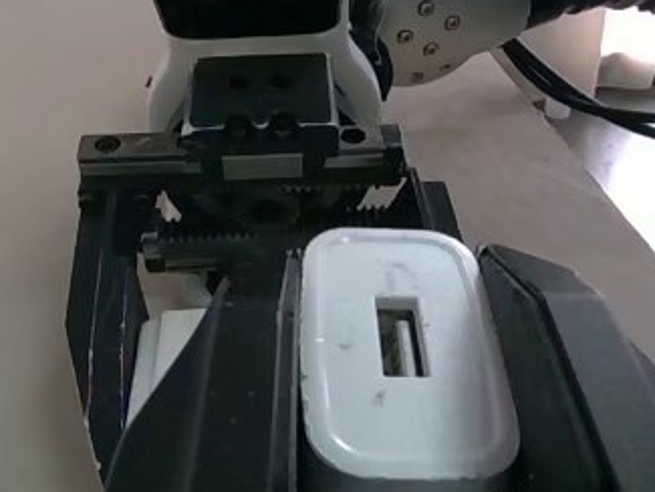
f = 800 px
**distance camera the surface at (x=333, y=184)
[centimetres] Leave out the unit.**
19.7

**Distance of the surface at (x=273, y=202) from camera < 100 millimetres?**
No.

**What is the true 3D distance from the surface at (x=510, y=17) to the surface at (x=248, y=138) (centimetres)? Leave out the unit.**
13.0

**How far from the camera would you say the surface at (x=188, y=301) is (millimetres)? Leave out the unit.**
222

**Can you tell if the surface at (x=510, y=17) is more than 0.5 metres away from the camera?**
No.

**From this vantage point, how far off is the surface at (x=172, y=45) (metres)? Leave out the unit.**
0.190

